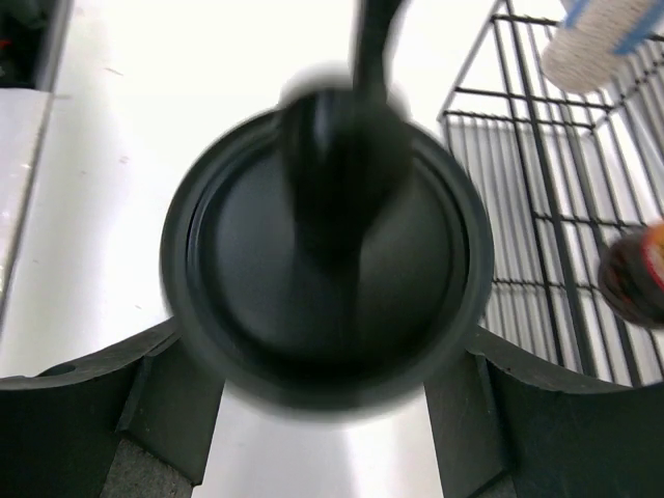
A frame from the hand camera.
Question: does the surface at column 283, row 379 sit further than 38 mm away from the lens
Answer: yes

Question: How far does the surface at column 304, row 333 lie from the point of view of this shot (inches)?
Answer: That's 3 in.

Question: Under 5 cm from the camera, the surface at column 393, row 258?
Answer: no

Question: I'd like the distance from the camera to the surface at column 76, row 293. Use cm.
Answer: Looks like 36 cm.

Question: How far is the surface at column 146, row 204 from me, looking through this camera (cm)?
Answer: I'd say 41 cm.

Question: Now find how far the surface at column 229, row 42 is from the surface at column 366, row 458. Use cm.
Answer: That's roughly 50 cm.

